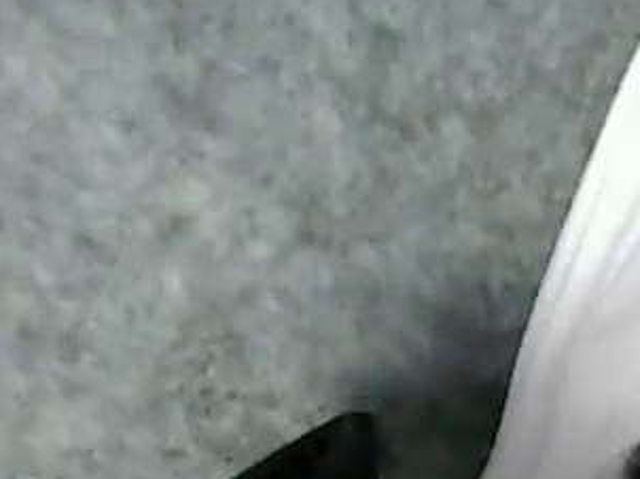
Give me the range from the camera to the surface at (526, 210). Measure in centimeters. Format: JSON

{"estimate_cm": 10.8}

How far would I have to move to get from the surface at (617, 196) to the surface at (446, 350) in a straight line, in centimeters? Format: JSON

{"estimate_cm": 2.7}

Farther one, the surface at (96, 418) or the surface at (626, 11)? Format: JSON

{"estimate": "surface at (96, 418)"}

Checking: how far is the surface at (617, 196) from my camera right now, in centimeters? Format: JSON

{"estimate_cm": 10.4}

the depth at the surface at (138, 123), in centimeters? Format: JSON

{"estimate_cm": 10.9}

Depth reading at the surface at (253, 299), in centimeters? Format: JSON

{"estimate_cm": 11.5}

